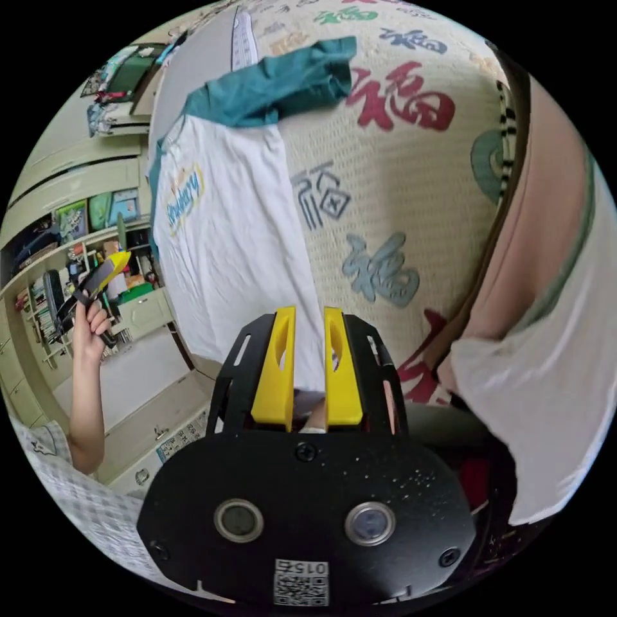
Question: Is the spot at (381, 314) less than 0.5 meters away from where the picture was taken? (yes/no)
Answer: Yes.

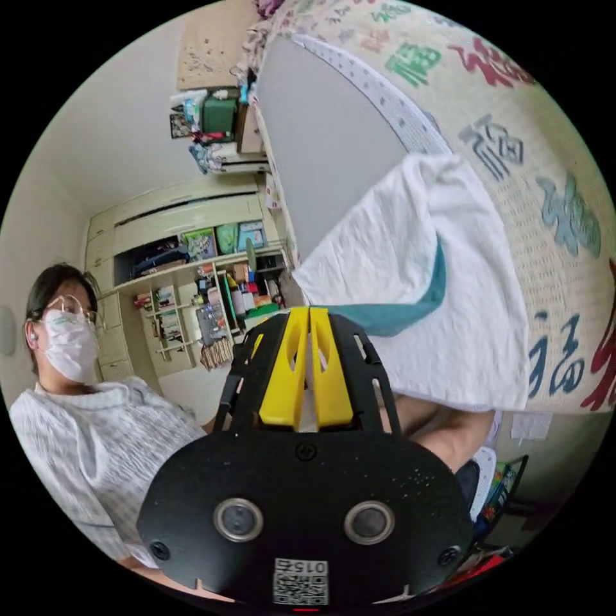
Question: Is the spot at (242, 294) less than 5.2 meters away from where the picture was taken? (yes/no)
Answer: Yes.

